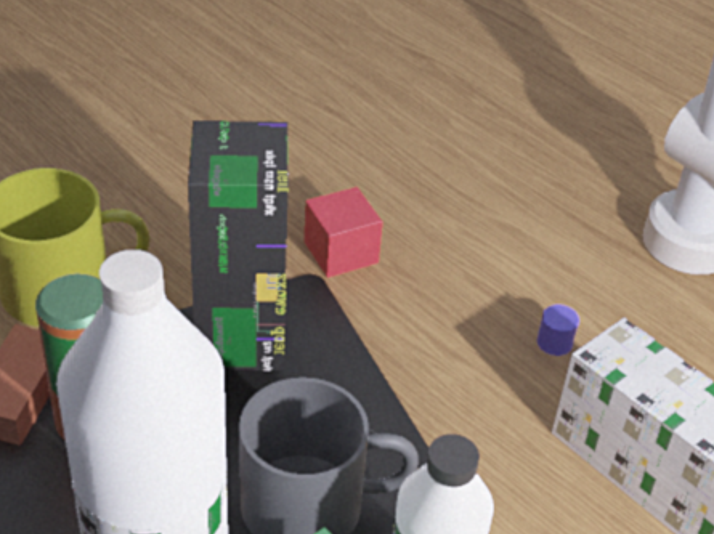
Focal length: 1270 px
<question>How far is the box at (x=690, y=454) from me, looking through this camera?</question>
<answer>855 mm</answer>
<question>Please compute the straight-line distance between the box at (x=690, y=454) and the bottle at (x=148, y=467).</question>
<answer>388 mm</answer>
<question>Which object has the greater depth, the bottle at (x=148, y=467) or the cylinder at (x=557, y=329)?</question>
<answer>The cylinder</answer>
<question>Compare the depth of the point at (x=286, y=521) and the point at (x=522, y=127). Which is farther?</question>
<answer>The point at (x=522, y=127)</answer>
<question>please estimate depth for the point at (x=565, y=287)</question>
<answer>1082 mm</answer>
<question>Say how far the point at (x=286, y=521) is from the cylinder at (x=557, y=329).</question>
<answer>287 mm</answer>
